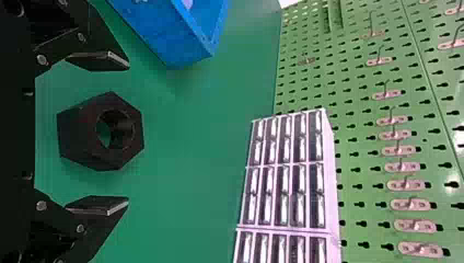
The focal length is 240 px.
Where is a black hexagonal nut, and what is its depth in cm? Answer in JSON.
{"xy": [82, 130], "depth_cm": 25.3}
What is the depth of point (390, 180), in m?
0.623
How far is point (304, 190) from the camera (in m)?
0.561
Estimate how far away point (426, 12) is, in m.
0.832
